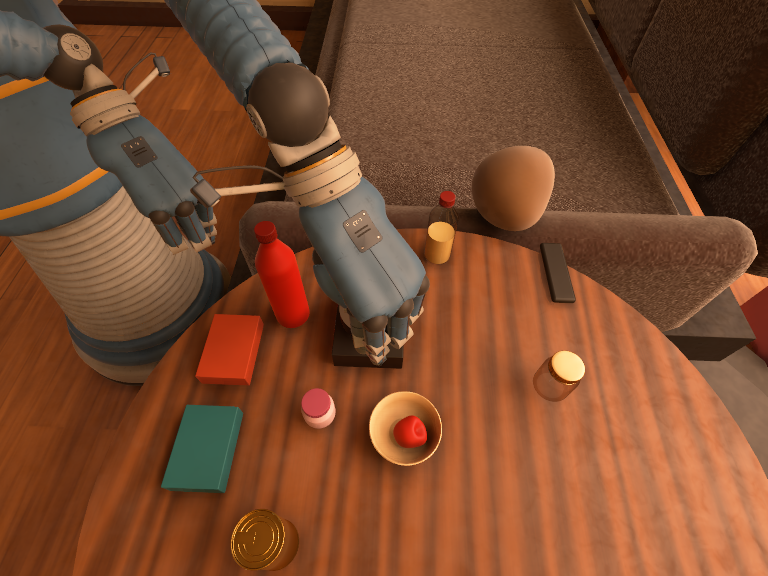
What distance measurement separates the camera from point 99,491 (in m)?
0.668

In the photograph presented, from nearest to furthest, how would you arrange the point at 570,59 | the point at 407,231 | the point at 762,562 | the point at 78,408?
the point at 762,562
the point at 407,231
the point at 78,408
the point at 570,59

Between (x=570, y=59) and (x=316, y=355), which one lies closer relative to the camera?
(x=316, y=355)

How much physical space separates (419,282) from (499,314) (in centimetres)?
42.6

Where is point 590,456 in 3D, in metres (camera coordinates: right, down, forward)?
(0.349, 0.285, 0.705)

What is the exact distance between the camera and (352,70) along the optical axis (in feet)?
5.596

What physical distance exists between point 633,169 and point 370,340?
4.218ft

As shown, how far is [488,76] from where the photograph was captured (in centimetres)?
168.9

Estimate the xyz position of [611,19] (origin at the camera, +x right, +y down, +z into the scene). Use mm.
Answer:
(942, -1112, 1728)

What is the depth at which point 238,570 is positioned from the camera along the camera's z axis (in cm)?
61.1

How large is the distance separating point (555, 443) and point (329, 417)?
38.9 cm

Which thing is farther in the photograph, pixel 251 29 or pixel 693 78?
pixel 693 78

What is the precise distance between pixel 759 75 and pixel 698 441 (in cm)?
94.2

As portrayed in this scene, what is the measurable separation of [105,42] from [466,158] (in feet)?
10.185

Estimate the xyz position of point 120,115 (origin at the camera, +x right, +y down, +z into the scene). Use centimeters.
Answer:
(-38.0, -24.9, 60.2)

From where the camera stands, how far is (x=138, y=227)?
47.85 inches

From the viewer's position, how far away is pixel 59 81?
1.904 feet

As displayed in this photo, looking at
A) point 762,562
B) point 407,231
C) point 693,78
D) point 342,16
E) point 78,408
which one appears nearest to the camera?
point 762,562

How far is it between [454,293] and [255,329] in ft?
1.350

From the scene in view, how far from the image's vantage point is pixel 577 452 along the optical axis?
708 mm

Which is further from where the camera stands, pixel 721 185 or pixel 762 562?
pixel 721 185

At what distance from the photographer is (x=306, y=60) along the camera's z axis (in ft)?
7.621

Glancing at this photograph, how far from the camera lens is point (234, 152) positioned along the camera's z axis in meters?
2.335
